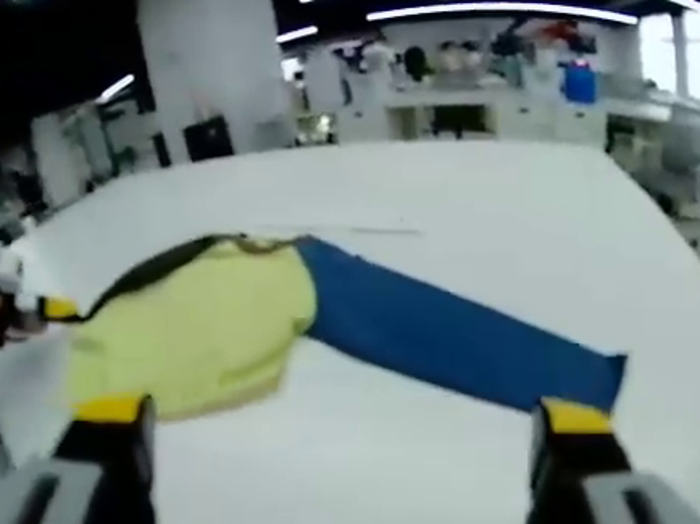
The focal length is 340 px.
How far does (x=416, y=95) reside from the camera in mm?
2348

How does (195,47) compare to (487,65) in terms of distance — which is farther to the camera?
(487,65)

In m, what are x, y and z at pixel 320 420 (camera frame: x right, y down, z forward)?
(-0.023, 0.130, 0.256)

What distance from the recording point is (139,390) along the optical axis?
281 mm

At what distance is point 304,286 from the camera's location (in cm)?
41.8

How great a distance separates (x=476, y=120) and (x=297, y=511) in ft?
11.377

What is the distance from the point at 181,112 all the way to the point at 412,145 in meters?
2.743

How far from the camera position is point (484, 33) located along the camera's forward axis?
5.027m

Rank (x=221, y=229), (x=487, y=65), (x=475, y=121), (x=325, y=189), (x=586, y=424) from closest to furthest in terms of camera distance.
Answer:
(x=586, y=424) < (x=221, y=229) < (x=325, y=189) < (x=475, y=121) < (x=487, y=65)

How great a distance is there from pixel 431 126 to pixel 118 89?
17.429 ft

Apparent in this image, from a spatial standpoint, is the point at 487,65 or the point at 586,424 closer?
the point at 586,424

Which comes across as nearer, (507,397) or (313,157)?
(507,397)

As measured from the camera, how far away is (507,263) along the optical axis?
1.310 ft

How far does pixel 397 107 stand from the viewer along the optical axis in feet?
8.011

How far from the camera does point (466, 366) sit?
27.7cm

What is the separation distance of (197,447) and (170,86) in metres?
3.422

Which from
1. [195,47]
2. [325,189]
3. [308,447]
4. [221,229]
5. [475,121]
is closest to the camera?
[308,447]

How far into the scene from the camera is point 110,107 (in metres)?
4.692

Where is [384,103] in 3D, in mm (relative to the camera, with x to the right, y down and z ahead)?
(258, -1136, 2251)

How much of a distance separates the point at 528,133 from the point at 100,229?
7.787ft

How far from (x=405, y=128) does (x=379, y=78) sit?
1.702ft

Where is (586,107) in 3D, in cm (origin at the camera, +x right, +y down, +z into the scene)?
(159.6, -100.3, 168.8)

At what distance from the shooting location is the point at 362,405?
26.4 centimetres
